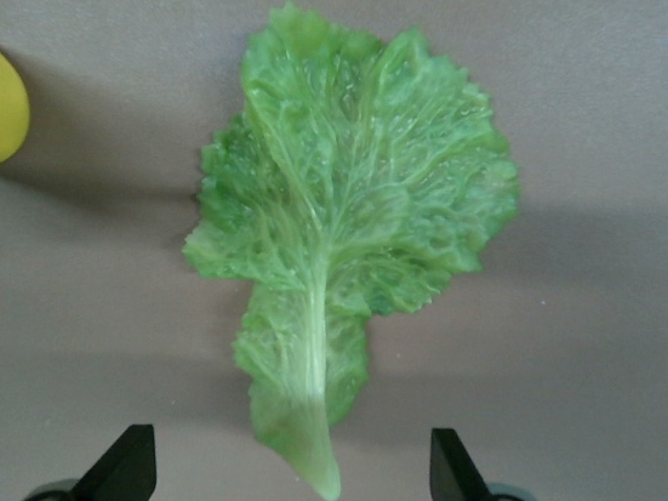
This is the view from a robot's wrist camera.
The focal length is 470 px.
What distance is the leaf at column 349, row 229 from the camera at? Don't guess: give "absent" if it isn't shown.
around 171 millimeters
